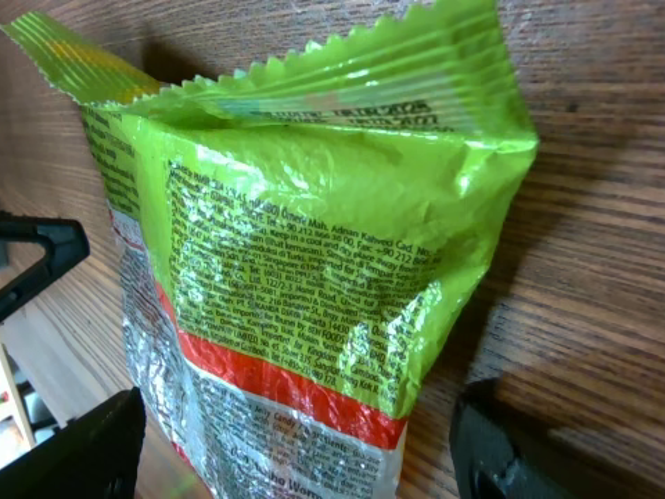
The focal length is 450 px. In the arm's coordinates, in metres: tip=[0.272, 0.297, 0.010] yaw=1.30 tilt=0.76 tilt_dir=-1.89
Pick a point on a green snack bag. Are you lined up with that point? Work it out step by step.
Green snack bag: pixel (313, 175)
Where the gripper would land if lowered straight down: (305, 407)
Error right in the picture ≈ 0.001 m
Error up in the picture ≈ 0.051 m
Picture right, in the arm's axes = (cos(yaw), sin(yaw)) = (cos(1.30), sin(1.30)) = (0.267, 0.964)
Picture up, in the arm's axes = (-sin(yaw), cos(yaw)) = (-0.964, 0.267)
Move = error right × picture right + error up × picture up = 0.001 × (0.267, 0.964) + 0.051 × (-0.964, 0.267) = (-0.049, 0.015) m
Target = tip + move = (0.272, 0.297) + (-0.049, 0.015) = (0.223, 0.312) m
Distance to move = √((-0.049)² + 0.015²) = 0.051 m
Lined up (within 0.02 m)? 0.051 ≥ 0.02, so no
